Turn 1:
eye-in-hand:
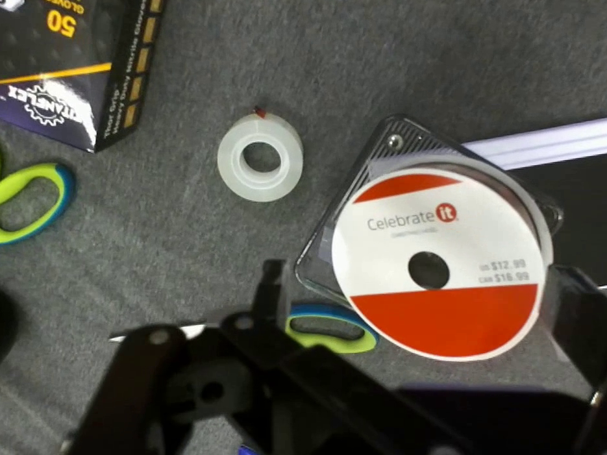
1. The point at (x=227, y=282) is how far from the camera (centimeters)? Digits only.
37.2
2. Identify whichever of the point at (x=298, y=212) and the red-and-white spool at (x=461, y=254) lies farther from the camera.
point at (x=298, y=212)
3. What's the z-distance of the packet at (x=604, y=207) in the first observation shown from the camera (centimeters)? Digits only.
32.7
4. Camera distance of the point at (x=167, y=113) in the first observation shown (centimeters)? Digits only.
31.6
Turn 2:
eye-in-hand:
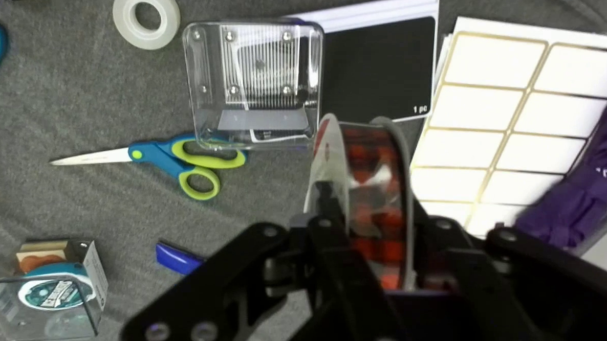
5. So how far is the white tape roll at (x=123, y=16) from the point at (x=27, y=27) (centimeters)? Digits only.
9.7
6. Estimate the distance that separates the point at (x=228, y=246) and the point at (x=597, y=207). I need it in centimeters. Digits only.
54.1
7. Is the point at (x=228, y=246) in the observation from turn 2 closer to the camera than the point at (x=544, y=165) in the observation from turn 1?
Yep.
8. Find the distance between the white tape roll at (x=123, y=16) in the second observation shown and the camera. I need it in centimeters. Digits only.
32.4
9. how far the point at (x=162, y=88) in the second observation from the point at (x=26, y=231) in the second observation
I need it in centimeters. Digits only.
25.9
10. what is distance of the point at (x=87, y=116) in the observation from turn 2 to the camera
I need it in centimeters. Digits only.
38.7
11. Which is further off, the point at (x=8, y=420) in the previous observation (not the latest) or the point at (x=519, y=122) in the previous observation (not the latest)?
point at (x=8, y=420) in the previous observation (not the latest)
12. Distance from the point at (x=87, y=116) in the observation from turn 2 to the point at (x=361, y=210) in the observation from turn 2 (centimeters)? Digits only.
35.6
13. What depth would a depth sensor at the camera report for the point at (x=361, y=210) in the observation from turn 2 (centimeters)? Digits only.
14.0
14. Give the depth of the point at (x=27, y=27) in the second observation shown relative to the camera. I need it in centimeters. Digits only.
33.8
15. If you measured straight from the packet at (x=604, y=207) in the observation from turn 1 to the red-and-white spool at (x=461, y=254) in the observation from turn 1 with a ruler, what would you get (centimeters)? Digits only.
18.4
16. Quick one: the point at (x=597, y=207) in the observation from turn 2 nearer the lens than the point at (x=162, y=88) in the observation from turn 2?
Nope.
